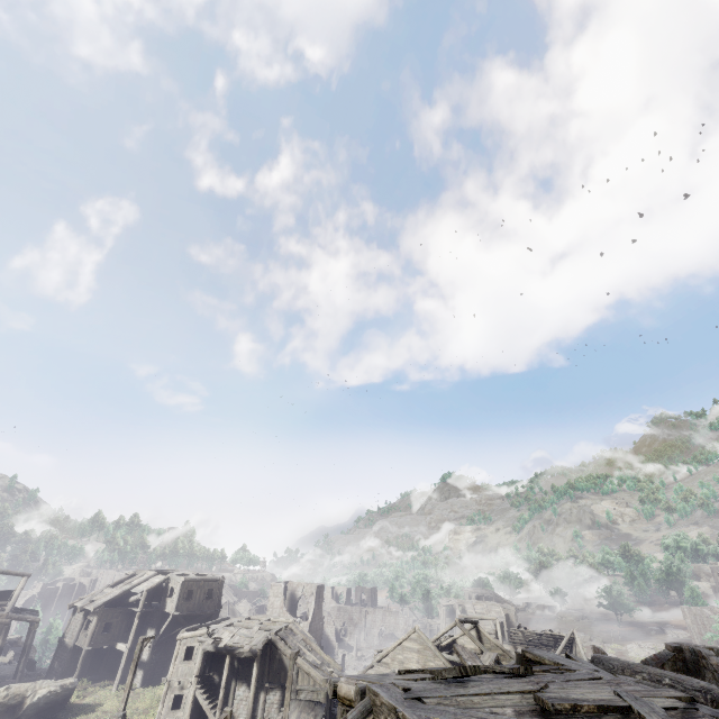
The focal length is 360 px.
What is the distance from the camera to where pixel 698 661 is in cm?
2298

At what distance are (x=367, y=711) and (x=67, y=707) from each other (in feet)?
128

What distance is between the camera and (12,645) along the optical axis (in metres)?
43.3

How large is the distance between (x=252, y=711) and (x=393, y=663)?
12164 mm

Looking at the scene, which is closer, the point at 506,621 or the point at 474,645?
the point at 474,645

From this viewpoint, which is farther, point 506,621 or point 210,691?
point 506,621

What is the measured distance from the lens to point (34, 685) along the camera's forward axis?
2616 centimetres

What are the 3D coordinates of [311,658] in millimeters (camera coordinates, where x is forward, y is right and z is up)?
(30625, -4067, -25505)

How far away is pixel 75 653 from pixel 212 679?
624 inches

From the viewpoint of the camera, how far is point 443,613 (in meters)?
62.7

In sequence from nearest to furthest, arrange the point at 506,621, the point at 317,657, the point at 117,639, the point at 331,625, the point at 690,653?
the point at 690,653 → the point at 317,657 → the point at 117,639 → the point at 506,621 → the point at 331,625

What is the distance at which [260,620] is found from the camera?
3628 centimetres

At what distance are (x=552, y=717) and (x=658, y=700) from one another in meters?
2.15

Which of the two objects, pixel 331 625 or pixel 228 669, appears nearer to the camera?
pixel 228 669

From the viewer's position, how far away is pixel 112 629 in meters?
34.7

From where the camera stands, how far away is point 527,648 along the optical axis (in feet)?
28.2

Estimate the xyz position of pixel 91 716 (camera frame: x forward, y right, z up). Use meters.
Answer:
(27.19, -20.26, -26.98)

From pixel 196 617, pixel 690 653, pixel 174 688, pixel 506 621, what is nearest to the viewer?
pixel 690 653

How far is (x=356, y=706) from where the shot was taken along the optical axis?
5.57 m

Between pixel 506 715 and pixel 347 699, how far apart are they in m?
3.39

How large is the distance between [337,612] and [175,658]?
6123 centimetres

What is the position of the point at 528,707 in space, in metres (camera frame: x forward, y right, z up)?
(5.09, 2.39, -4.92)

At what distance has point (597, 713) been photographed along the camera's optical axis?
4996 mm
